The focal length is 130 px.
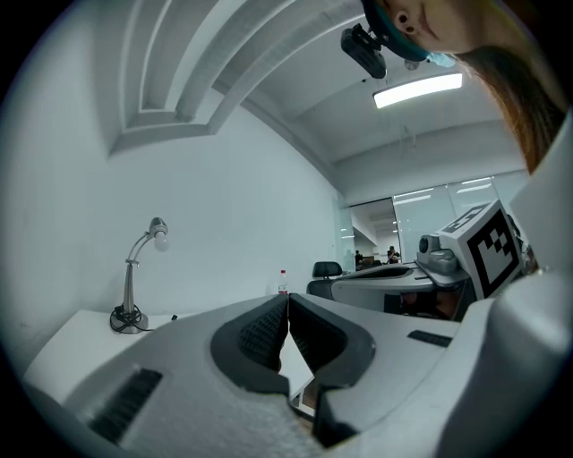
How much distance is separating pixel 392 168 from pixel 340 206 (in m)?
1.375

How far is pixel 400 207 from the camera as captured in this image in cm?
202.7

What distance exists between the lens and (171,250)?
528mm

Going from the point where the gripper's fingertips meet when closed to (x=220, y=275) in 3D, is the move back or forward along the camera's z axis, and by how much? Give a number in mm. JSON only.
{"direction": "forward", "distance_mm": 583}

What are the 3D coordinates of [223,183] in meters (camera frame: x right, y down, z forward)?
(-0.400, -0.281, 0.781)

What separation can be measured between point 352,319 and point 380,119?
3.003 m

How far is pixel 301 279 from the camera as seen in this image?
123.2 cm

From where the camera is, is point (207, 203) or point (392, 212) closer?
point (207, 203)

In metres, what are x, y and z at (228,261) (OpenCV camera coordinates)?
(-0.342, 0.195, 0.744)

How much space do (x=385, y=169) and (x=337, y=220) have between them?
1538 millimetres

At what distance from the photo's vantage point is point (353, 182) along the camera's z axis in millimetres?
2615

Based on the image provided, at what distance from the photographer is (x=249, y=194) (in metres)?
0.921

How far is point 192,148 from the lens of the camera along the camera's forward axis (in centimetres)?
64.5

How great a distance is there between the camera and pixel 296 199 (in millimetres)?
1354

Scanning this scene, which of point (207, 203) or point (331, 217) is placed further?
point (331, 217)

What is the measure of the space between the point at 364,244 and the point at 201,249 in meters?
4.507

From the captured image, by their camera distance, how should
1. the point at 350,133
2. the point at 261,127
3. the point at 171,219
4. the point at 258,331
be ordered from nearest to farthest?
1. the point at 258,331
2. the point at 171,219
3. the point at 261,127
4. the point at 350,133

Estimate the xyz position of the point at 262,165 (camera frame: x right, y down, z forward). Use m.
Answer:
(-0.203, -0.522, 1.059)

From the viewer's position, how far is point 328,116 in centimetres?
183.9

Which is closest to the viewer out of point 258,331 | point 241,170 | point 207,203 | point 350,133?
point 258,331

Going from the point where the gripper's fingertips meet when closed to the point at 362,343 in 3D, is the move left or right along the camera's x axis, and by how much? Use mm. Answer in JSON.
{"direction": "right", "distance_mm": 23}

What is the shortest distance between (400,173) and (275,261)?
2834mm

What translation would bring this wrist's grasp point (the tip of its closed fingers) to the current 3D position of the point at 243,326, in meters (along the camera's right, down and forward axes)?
(-0.030, -0.005, -0.053)

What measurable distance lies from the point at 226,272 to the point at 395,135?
3447mm

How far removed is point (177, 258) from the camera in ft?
1.790

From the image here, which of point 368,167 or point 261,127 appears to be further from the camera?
point 368,167

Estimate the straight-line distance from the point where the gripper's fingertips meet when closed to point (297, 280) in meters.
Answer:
1.160
